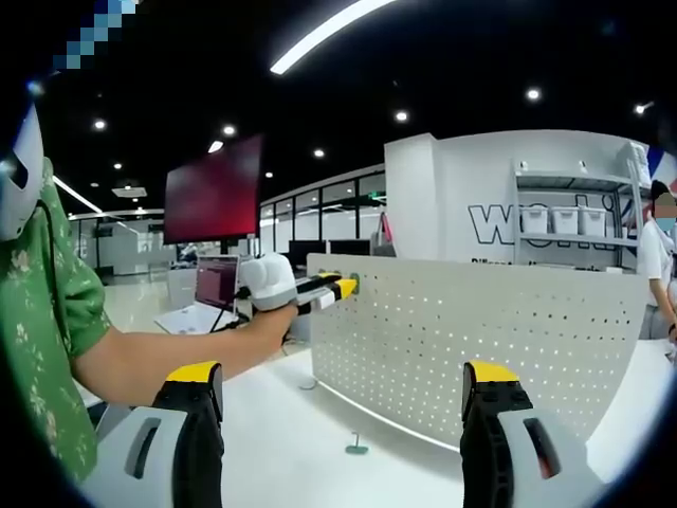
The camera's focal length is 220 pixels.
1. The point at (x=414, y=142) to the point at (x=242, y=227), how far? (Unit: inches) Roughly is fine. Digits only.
104
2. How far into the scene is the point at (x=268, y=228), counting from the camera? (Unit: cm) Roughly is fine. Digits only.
565
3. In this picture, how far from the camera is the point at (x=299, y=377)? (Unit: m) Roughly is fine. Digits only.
0.60
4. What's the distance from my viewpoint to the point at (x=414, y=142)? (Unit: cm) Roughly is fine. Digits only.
248
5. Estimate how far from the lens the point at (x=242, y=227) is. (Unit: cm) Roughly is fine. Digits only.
66
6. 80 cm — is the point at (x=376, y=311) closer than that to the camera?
Yes.
